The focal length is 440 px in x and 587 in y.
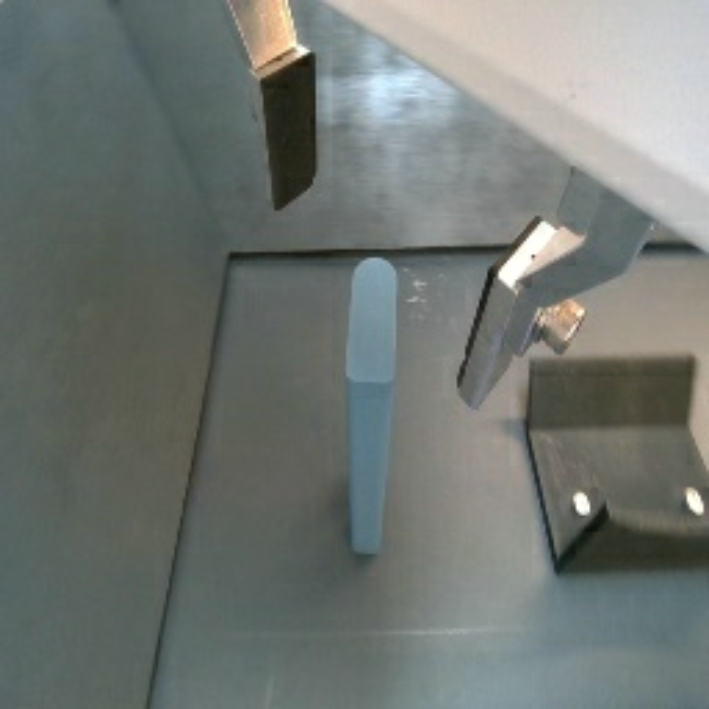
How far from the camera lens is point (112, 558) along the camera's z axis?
0.832 ft

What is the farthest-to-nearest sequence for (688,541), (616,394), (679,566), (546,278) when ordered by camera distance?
(616,394), (679,566), (688,541), (546,278)

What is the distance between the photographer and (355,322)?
0.602 feet

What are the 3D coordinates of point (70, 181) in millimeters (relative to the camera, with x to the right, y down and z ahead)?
(-197, -94, 306)

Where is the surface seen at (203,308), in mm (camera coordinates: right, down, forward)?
(-121, -31, 367)

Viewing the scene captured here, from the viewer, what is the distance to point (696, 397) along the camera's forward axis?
1.104 ft

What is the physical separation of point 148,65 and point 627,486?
47.3 cm

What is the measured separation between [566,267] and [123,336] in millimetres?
293

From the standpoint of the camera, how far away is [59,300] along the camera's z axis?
275mm

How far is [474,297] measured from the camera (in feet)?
1.280

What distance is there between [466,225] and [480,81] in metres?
0.347

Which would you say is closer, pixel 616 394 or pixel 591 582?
pixel 591 582

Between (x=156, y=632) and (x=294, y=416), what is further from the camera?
(x=294, y=416)

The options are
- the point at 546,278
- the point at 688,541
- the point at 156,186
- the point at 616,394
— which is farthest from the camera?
the point at 156,186

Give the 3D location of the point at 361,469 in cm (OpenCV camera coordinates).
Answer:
(0.7, 4.1, 21.4)

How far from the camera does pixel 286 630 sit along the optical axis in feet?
0.880

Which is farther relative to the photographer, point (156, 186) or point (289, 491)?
point (156, 186)

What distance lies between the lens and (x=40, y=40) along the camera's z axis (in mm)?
322

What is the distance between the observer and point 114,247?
12.52 inches

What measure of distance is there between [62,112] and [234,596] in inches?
11.41

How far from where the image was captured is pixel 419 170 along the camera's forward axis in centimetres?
40.0

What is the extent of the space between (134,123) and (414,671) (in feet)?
1.257

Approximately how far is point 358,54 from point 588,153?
0.375 metres
